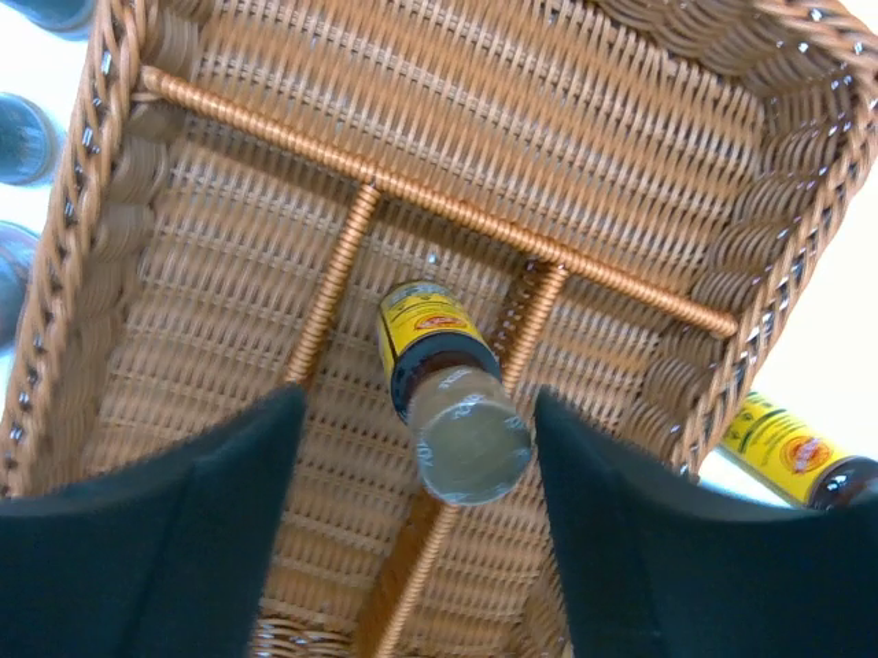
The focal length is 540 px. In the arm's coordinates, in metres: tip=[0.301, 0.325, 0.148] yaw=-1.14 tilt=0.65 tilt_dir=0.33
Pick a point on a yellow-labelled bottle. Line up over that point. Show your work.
Yellow-labelled bottle: pixel (812, 473)
Spot straight below the gripper: (416, 396)
Offset right in the image ~ 0.161 m
Offset up in the image ~ -0.052 m
Image right, in the arm's axes = (cos(yaw), sin(yaw)) = (cos(-1.14), sin(-1.14)) = (0.418, -0.909)
Image up, in the arm's axes = (-sin(yaw), cos(yaw)) = (0.909, 0.418)
Move = offset right * image right + offset up * image up = 0.161 * (0.418, -0.909) + (-0.052) * (0.909, 0.418) = (0.020, -0.168) m
Target = tip + move = (0.301, 0.325) + (0.020, -0.168) = (0.321, 0.157) m
Length of the move = sqrt(0.020**2 + (-0.168)**2) = 0.169 m
Lined up already (within 0.02 m)? 0.169 >= 0.02, so no
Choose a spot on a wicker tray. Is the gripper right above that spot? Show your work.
Wicker tray: pixel (626, 177)
Spot straight below the gripper: (416, 396)
Offset right in the image ~ 0.107 m
Offset up in the image ~ 0.065 m
Image right, in the arm's axes = (cos(yaw), sin(yaw)) = (cos(-1.14), sin(-1.14)) = (0.418, -0.909)
Image up, in the arm's axes = (-sin(yaw), cos(yaw)) = (0.909, 0.418)
Move = offset right * image right + offset up * image up = 0.107 * (0.418, -0.909) + 0.065 * (0.909, 0.418) = (0.104, -0.070) m
Target = tip + move = (0.301, 0.325) + (0.104, -0.070) = (0.405, 0.255) m
Length of the move = sqrt(0.104**2 + (-0.070)**2) = 0.125 m
Lined up (within 0.02 m)? 0.125 >= 0.02, so no
